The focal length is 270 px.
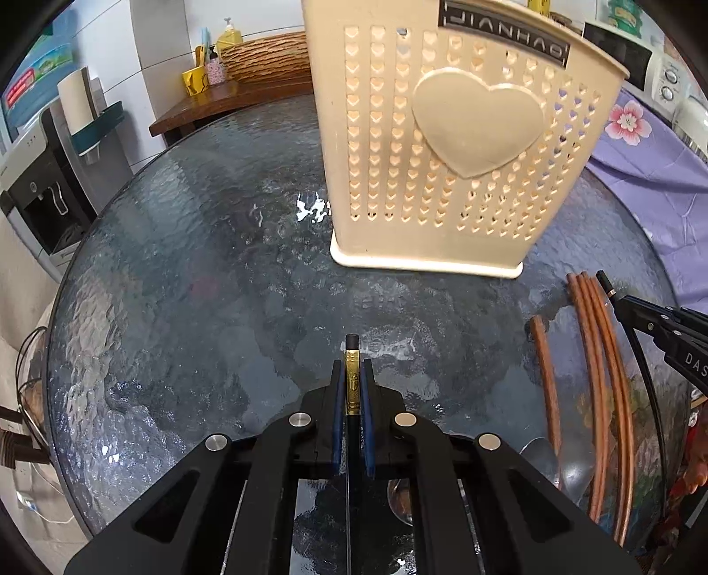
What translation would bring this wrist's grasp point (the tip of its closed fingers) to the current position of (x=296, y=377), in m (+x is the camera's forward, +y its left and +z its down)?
(0.003, 0.029, 0.006)

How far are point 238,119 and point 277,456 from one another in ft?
1.619

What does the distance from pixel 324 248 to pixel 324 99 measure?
10.6cm

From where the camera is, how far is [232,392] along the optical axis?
128mm

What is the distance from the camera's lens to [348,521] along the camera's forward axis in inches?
3.56

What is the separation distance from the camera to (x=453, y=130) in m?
0.090

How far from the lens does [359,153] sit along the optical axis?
0.347ft

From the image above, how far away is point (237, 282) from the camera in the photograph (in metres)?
0.168

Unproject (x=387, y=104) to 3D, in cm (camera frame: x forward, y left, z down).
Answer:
(8.4, -1.3, -7.4)

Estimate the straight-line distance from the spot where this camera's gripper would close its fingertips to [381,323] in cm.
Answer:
3.2

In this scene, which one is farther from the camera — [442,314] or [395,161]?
[442,314]

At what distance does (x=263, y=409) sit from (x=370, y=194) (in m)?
0.120

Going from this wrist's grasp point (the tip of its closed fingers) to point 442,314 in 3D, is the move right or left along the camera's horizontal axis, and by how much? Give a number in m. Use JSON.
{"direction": "right", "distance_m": 0.052}

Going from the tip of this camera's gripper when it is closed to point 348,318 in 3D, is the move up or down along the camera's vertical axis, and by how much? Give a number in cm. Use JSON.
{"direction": "up", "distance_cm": 2.3}

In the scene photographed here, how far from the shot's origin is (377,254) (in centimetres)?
16.5

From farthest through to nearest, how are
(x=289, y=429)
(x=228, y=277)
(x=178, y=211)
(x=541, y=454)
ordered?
1. (x=178, y=211)
2. (x=228, y=277)
3. (x=541, y=454)
4. (x=289, y=429)

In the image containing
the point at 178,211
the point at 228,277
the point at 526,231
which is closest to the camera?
the point at 526,231

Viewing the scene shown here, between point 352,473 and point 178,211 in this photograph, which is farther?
point 178,211

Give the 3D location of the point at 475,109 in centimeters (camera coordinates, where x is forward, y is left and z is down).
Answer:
(7.9, -4.8, -7.4)

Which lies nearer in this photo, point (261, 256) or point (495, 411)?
point (495, 411)

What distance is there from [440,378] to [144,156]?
0.983 metres

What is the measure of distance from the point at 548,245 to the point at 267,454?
0.801 feet

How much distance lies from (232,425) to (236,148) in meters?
0.321

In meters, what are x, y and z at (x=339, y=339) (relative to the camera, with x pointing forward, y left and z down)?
(0.145, 0.008, 0.023)

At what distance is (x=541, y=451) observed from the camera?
0.104 m

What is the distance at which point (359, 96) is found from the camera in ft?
0.270

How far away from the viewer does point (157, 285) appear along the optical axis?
0.168 m
